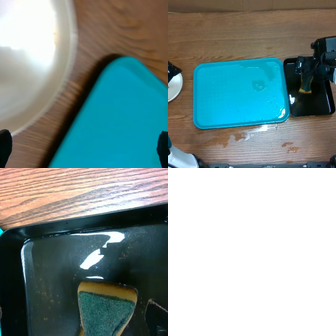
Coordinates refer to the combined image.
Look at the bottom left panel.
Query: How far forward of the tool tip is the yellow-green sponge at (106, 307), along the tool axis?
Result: 3.0cm
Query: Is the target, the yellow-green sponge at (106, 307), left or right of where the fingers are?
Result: right
